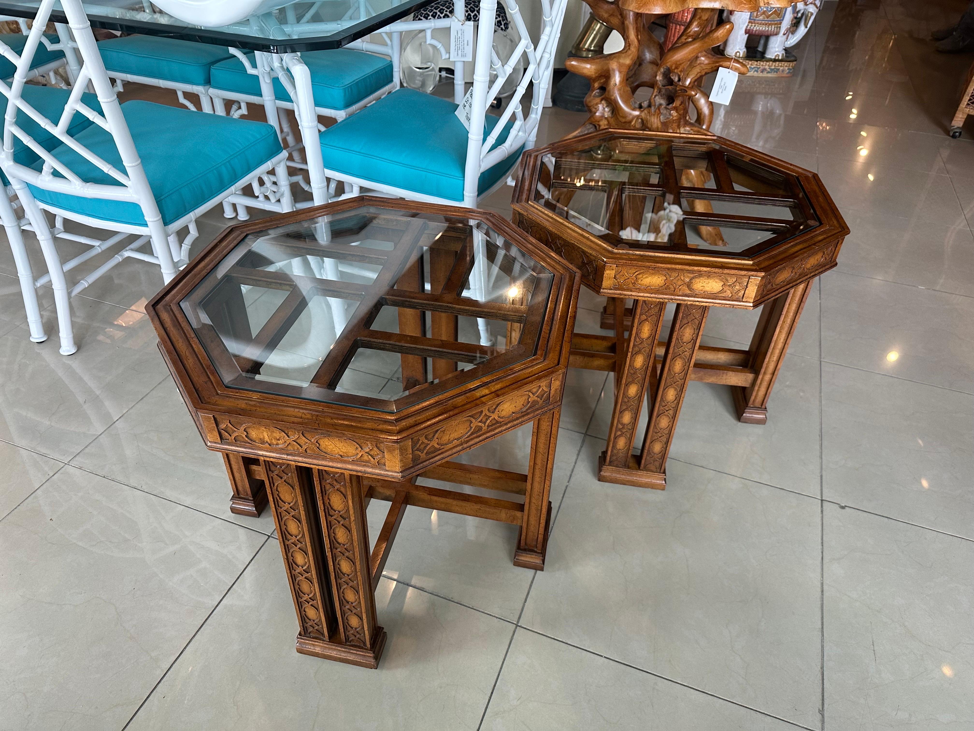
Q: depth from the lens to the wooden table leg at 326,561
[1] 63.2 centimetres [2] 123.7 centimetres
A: 2
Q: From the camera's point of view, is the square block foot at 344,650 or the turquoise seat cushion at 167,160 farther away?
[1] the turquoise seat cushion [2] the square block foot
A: 1
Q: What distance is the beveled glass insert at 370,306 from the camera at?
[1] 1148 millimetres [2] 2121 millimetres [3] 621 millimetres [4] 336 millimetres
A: 1
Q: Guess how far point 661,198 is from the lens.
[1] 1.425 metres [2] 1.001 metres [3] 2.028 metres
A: 1
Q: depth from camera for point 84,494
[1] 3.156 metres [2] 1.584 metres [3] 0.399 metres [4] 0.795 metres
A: 2
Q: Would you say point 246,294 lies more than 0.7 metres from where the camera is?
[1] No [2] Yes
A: 2
